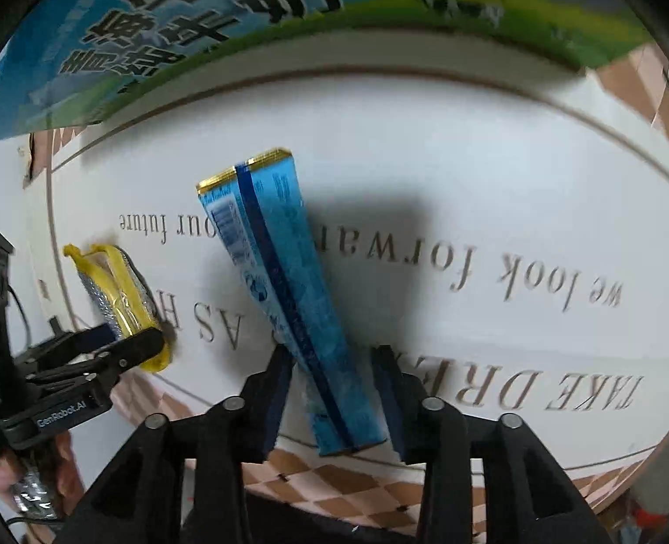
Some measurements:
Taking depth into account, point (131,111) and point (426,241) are 18 cm apart.
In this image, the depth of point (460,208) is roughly 8 cm.
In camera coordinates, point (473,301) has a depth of 9 cm.
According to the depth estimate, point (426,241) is 9 cm from the camera.
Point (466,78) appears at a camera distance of 7 cm.
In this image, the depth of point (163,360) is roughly 15 cm.
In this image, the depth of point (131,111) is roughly 11 cm.
